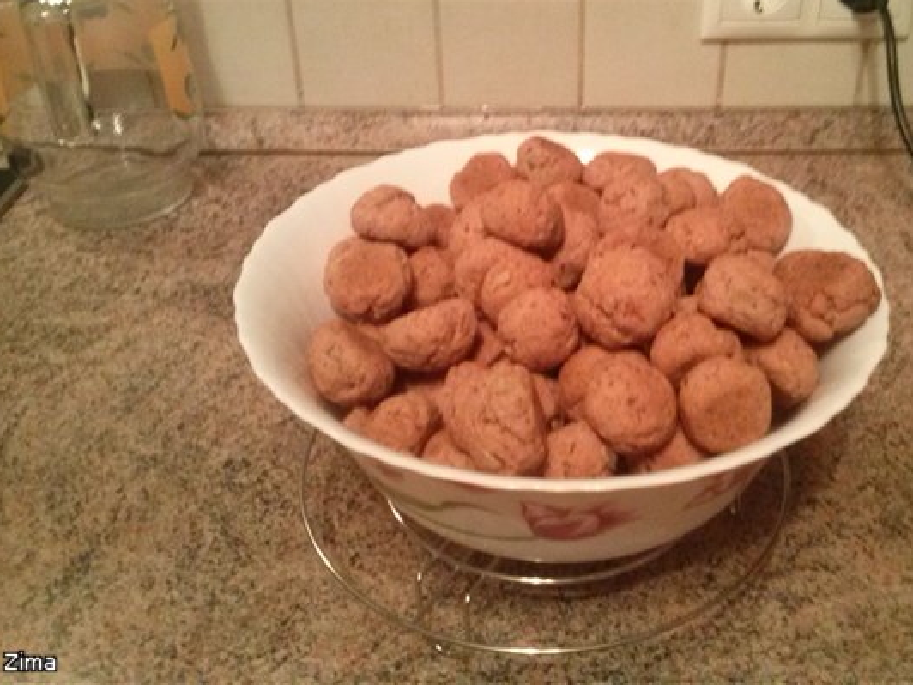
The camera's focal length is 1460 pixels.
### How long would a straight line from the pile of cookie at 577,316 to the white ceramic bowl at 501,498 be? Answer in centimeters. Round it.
I get 10 cm.

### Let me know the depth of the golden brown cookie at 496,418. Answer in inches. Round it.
Maybe 22 in.

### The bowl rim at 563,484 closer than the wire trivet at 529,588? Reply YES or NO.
YES

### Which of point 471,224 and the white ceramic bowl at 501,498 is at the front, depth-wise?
The white ceramic bowl at 501,498 sits closer.

